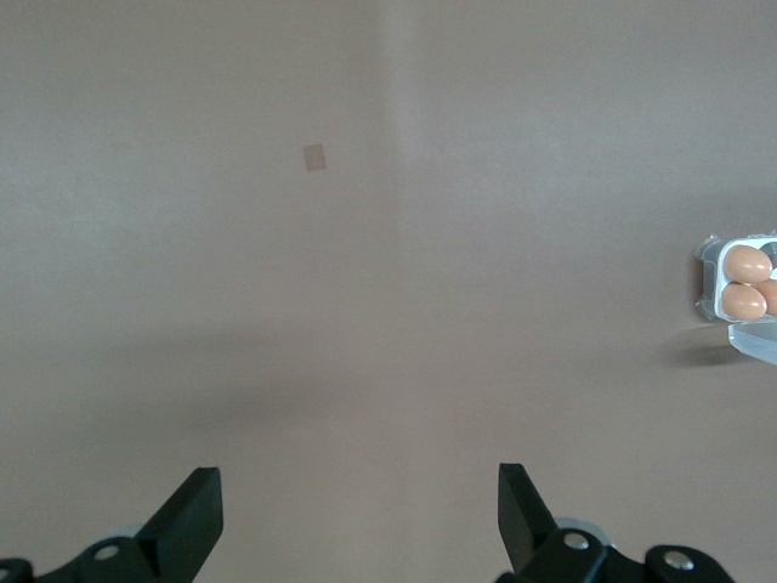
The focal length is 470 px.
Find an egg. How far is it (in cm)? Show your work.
Position in the image: (746, 264)
Opposite edges: (748, 247), (748, 282)
Apparent size = 282 − 247 = 35 px
Actual size ≈ 4.1 cm
Depth = focal length × actual size ÷ apparent size = 470 × 4.1 ÷ 35 = 55.1 cm
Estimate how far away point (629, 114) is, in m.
0.56
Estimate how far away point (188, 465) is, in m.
0.60
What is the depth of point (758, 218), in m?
0.58
